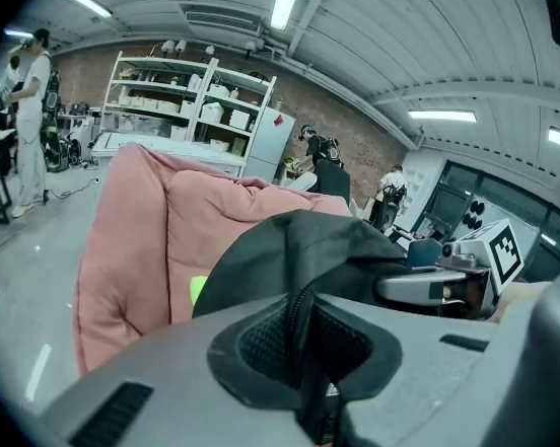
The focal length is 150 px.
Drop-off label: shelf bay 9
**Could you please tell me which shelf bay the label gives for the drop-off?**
Shelf bay 9

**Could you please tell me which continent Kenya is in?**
Africa

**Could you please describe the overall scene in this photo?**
The photo shows a large indoor workspace with a white ceiling, bright strip lights and a brick wall at the back. A pink padded piece of furniture and a dark fabric item with a zip are in the foreground. Behind them are white shelves holding various items, and several people are standing around the room.

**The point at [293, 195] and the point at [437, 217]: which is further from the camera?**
The point at [437, 217]

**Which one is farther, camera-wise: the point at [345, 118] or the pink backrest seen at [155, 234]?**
The point at [345, 118]

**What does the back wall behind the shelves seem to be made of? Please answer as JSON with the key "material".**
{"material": "brick"}

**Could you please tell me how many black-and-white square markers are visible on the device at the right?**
There is one black-and-white square marker visible.

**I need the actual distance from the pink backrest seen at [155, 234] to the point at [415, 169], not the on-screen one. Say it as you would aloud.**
Four hundred eighty-nine centimetres

